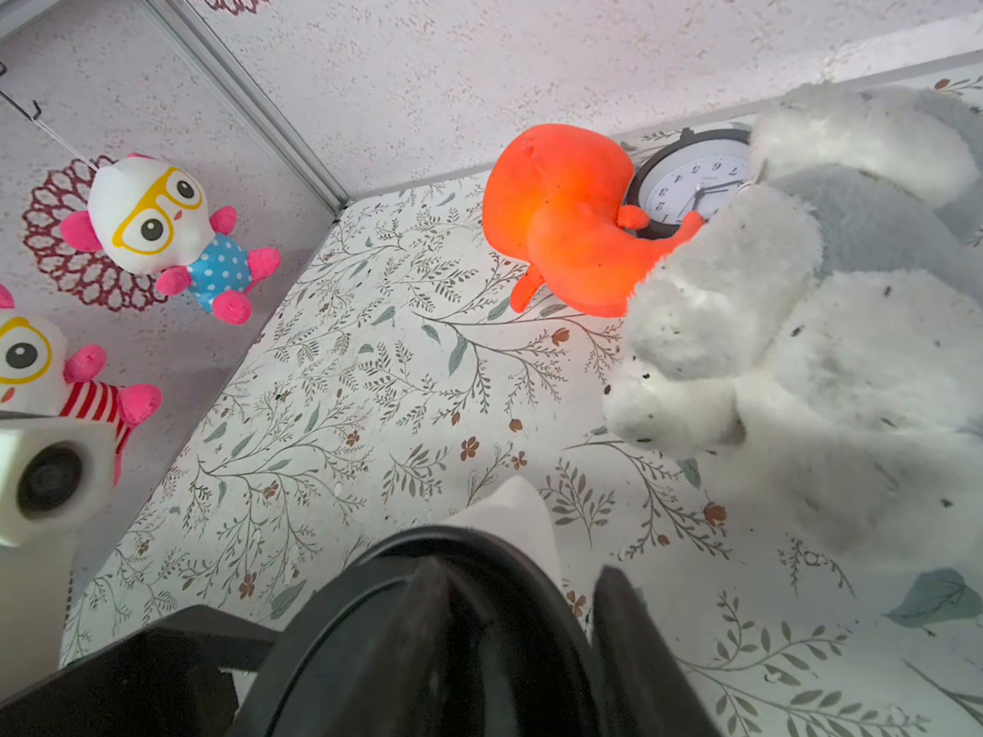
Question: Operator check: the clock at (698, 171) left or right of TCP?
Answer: Right

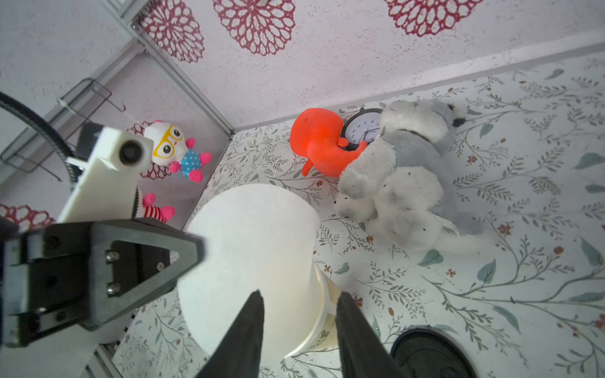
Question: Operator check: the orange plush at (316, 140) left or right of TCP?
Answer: Right

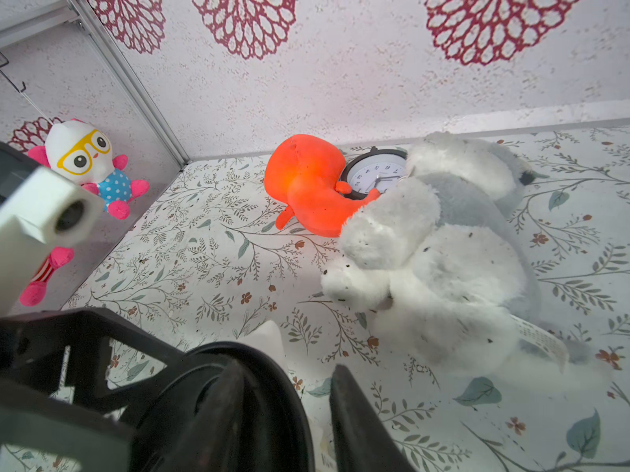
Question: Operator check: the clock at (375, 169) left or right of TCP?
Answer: Right

